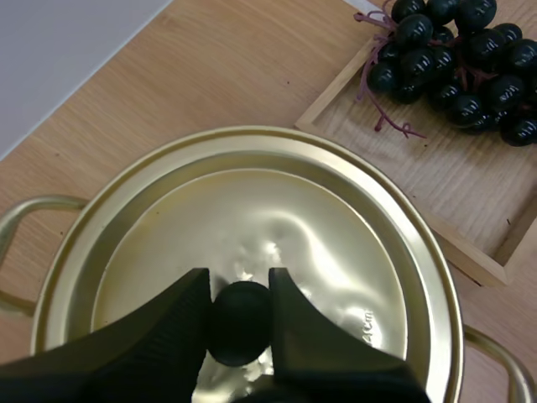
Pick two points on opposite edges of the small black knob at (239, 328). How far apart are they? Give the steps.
Actual size ~ 2.9 cm
Endpoints: (239, 281), (239, 366)
Apparent size = 366 - 281 = 85 px
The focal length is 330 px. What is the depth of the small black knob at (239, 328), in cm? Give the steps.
Depth = focal length * actual size / apparent size = 330 * 2.9 / 85 = 11.3 cm
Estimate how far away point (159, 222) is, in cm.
14.7
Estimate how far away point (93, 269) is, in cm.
14.3
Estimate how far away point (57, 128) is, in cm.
23.3
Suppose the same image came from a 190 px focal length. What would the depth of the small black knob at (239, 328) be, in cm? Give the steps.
Depth = focal length * actual size / apparent size = 190 * 2.9 / 85 = 6.5 cm
